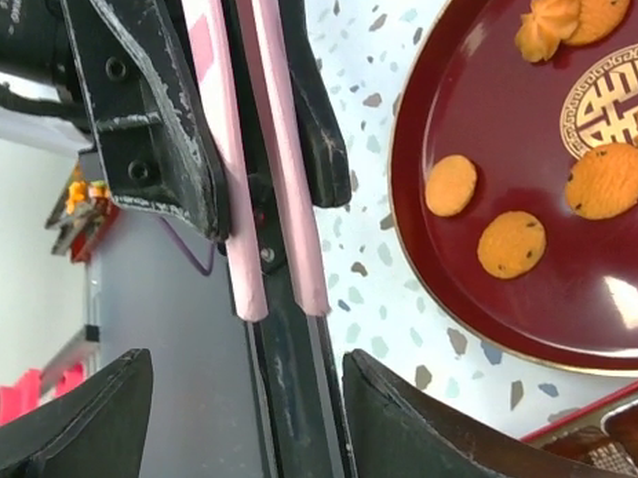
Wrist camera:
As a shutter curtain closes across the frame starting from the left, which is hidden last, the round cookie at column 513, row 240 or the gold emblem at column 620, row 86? The gold emblem
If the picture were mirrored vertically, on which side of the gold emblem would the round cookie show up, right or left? Left
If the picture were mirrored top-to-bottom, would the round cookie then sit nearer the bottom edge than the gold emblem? No
